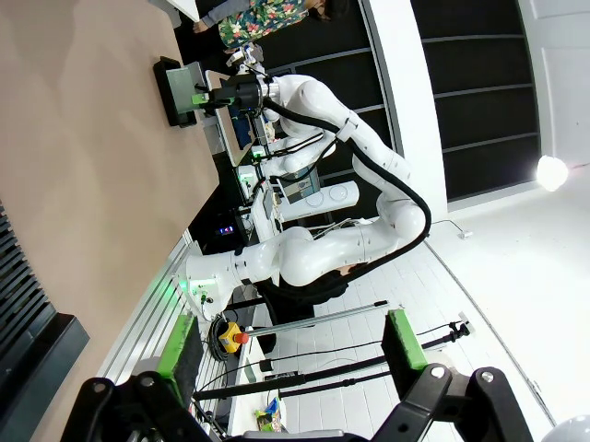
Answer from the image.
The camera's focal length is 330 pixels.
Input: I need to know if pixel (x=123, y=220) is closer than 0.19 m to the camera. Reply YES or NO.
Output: NO
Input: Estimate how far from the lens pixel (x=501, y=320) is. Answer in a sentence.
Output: The depth is 2.70 m.
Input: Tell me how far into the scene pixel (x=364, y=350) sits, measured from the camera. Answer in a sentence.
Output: It's roughly 3.07 m from the lens.
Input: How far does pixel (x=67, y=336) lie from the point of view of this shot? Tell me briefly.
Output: Close to 0.24 m.
